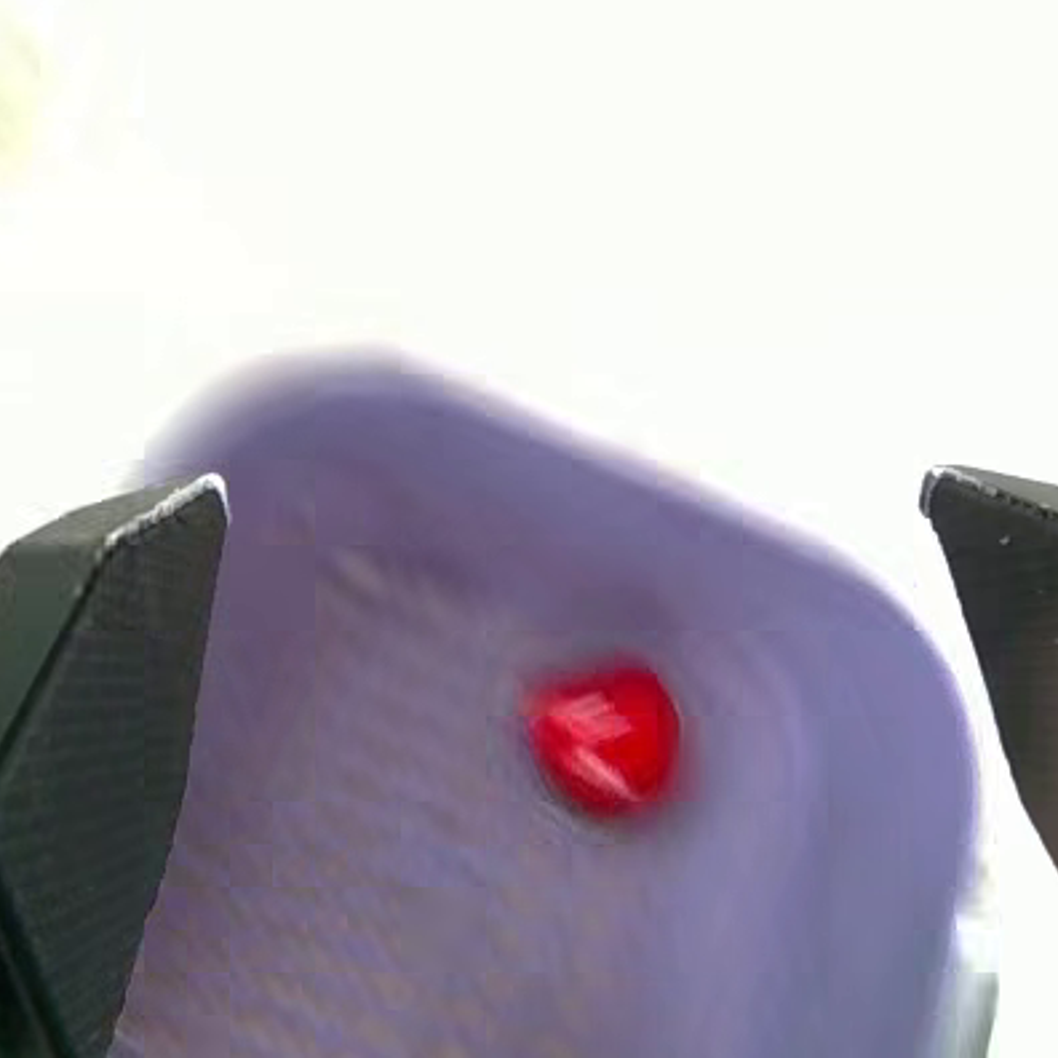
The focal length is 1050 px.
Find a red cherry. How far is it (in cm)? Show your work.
Location: (602, 725)
Edges: (589, 674), (628, 813)
Size in pixels = √((628 − 589)² + (813 − 674)²) = 144 px
Physical size ≈ 2.8 cm
Depth = focal length × physical size ÷ size in pixels = 1050 × 2.8 ÷ 144 = 20.4 cm
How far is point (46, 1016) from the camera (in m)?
0.063
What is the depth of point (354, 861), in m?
0.202
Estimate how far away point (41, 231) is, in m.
0.239
